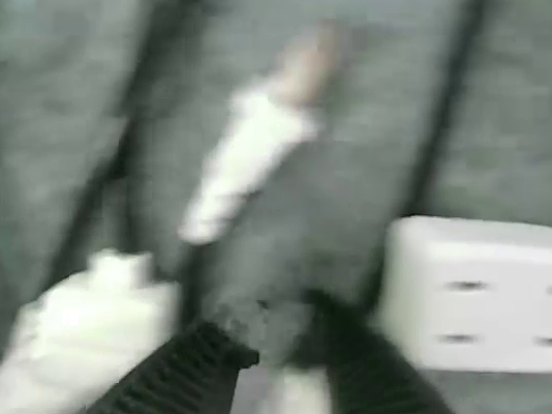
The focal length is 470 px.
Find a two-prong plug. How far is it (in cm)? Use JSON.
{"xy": [248, 156], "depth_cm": 10.3}
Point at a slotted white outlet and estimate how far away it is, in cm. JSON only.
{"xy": [512, 297], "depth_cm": 9.1}
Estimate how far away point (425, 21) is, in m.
0.096
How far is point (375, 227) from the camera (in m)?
0.108
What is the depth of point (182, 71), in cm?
9.9
